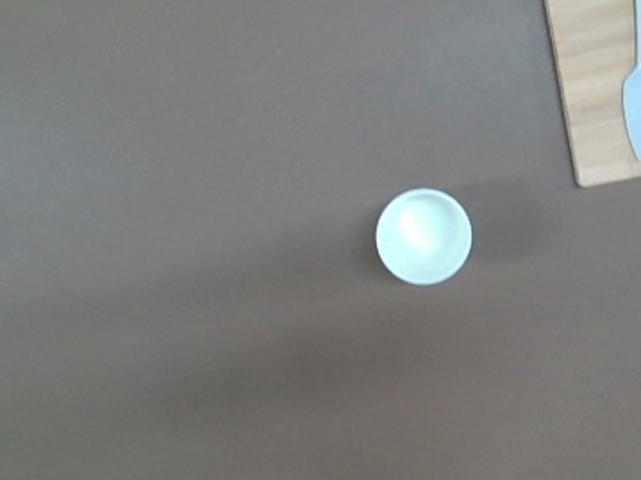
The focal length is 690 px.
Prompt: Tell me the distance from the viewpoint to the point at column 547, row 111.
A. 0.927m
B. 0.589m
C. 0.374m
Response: B. 0.589m

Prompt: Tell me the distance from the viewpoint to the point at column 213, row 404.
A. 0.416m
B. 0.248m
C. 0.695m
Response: C. 0.695m

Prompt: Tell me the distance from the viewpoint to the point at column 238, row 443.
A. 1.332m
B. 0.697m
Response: B. 0.697m

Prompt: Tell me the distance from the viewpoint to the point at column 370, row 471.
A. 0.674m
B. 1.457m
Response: A. 0.674m

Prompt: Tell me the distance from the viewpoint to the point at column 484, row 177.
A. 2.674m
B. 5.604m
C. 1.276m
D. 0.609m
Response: D. 0.609m

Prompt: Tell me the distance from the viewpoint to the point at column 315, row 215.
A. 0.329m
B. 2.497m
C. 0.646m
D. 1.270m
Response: C. 0.646m

